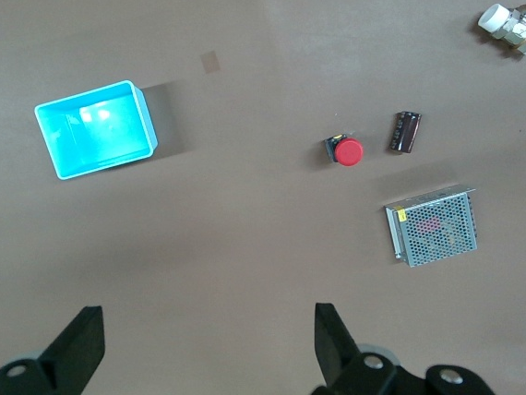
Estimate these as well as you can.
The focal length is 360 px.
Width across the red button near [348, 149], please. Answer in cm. About 3.9 centimeters.
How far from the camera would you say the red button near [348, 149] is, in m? About 0.506 meters.
